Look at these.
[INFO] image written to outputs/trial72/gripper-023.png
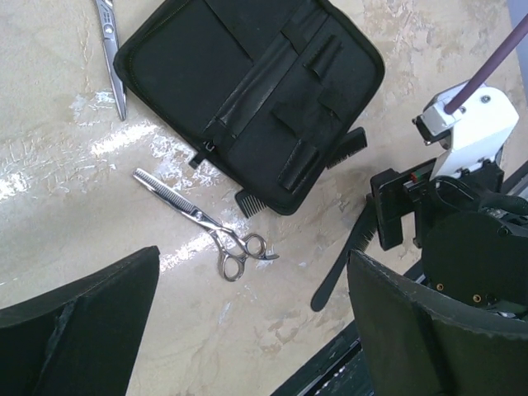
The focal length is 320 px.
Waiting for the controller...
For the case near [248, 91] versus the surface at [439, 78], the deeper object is the surface at [439, 78].
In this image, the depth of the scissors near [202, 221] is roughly 31 centimetres.
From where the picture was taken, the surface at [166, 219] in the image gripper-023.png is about 29 centimetres away.
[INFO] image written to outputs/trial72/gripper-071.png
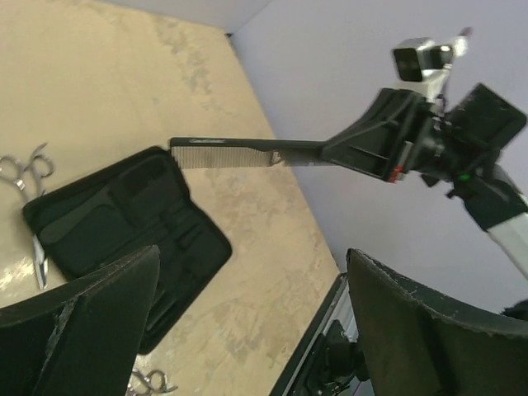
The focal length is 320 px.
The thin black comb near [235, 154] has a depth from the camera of 31 centimetres.
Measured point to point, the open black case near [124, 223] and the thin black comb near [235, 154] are 20 centimetres apart.
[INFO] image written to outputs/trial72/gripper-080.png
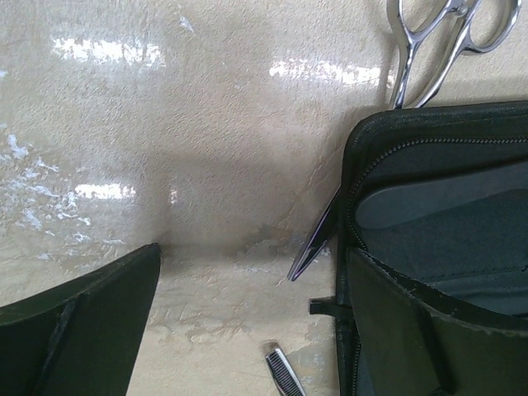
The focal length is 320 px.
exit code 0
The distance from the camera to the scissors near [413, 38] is 13 centimetres.
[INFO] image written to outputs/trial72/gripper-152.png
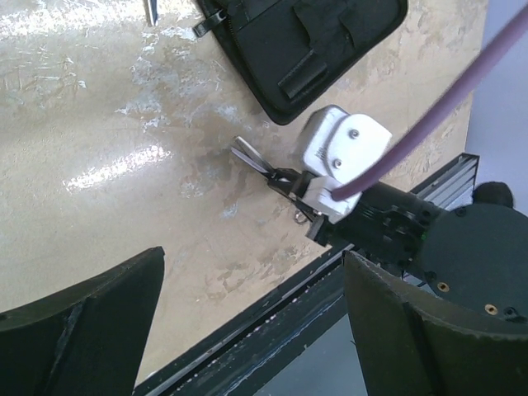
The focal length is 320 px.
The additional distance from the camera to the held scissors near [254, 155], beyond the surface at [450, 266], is 16 centimetres.
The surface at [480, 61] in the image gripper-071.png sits 64 centimetres from the camera.
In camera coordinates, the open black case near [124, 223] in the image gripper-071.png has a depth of 41 centimetres.
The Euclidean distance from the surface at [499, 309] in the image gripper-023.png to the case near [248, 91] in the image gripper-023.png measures 26 centimetres.
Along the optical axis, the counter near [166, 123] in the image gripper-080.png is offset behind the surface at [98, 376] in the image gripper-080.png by 4 centimetres.
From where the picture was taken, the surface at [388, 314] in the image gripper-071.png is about 10 centimetres away.
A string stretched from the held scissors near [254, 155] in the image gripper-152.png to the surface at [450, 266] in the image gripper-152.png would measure 21 centimetres.
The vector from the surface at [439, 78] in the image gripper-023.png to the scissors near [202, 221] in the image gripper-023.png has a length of 39 centimetres.
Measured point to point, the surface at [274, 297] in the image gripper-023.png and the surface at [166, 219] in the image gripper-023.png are 14 centimetres apart.
